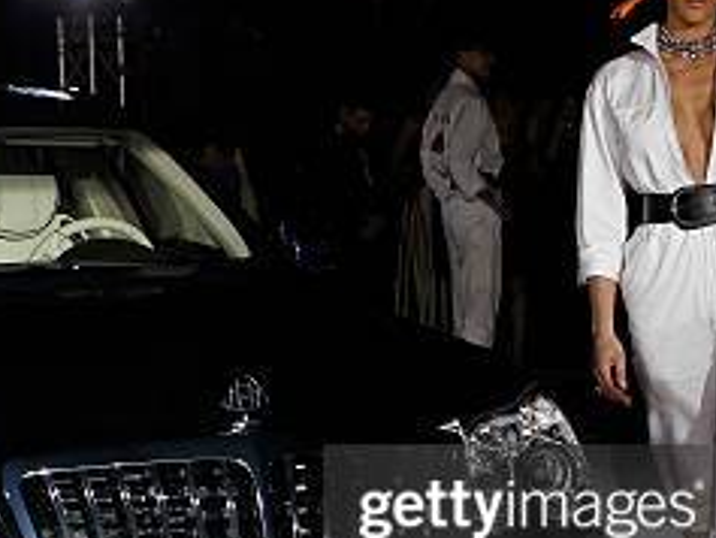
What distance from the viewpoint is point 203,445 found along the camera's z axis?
477 cm

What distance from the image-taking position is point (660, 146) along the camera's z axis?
5.58 meters

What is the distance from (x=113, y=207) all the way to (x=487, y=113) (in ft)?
20.8

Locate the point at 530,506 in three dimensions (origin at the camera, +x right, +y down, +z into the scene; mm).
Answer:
(350, 484, 5132)

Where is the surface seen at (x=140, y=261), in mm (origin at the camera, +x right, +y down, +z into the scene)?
(-540, -19, 6205)

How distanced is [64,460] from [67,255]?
5.28 ft

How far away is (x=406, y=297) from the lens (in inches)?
588

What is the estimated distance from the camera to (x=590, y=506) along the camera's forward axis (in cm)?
523

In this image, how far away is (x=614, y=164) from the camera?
225 inches

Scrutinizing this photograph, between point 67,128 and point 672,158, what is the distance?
1.80 metres

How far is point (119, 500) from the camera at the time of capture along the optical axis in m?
4.67

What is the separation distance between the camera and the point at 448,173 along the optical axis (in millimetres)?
12993

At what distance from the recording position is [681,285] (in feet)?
18.3

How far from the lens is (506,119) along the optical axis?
51.7ft

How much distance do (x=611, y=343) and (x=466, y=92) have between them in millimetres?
7339

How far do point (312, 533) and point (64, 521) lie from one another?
49 cm

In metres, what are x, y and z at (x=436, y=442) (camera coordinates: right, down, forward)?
(0.16, 0.35, 5.02)
